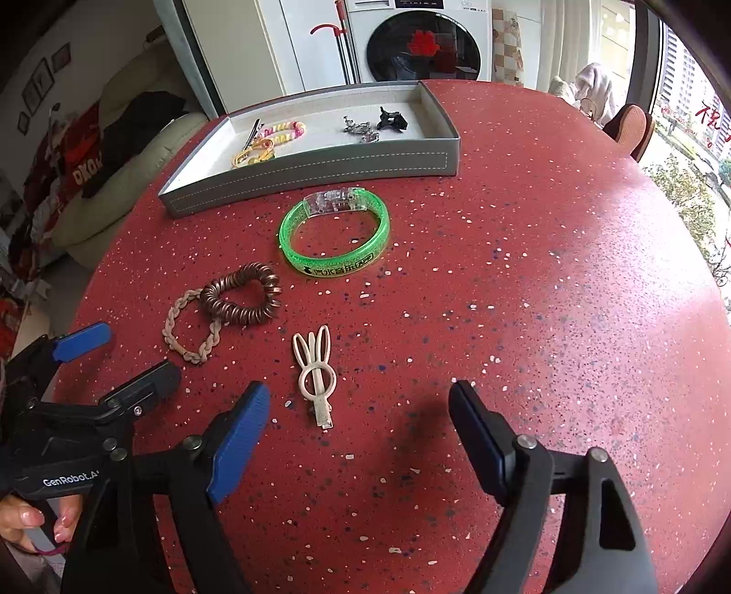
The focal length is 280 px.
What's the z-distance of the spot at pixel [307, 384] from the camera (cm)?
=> Roughly 13.9 centimeters from the viewpoint.
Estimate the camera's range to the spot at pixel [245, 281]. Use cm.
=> I'd say 17.5 centimeters.
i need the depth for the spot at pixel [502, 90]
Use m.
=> I'd say 0.333 meters.
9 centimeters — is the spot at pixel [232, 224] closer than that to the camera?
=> No
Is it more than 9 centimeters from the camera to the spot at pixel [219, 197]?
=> Yes
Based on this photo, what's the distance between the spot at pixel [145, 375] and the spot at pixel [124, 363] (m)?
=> The distance is about 0.101 meters.
